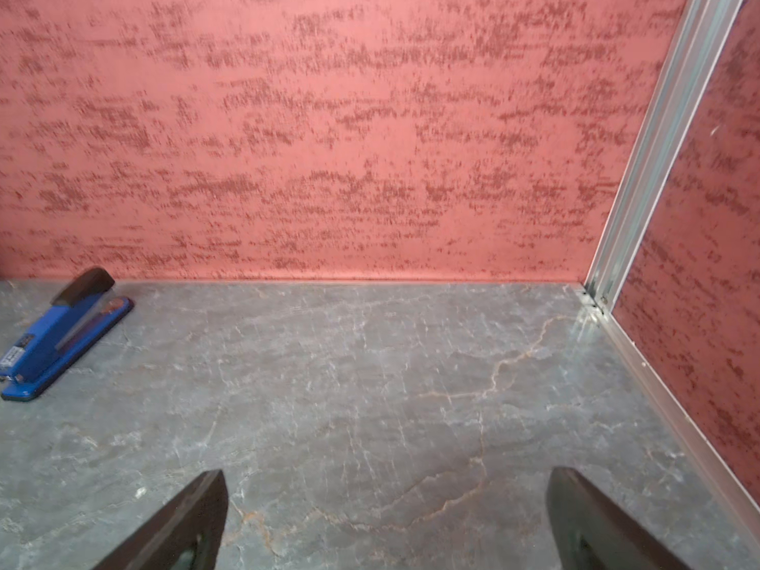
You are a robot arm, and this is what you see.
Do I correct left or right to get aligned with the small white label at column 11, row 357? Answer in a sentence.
In the photo, the small white label at column 11, row 357 is found to the left of the gripper.
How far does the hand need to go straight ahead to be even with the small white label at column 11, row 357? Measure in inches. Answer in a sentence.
The approach depth from the fingertips to the small white label at column 11, row 357 is about 8.2 inches.
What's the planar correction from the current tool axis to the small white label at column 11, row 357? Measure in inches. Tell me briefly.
It's 14.3 inches left and 4.5 inches down.
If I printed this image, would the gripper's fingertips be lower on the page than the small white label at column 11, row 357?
Yes.
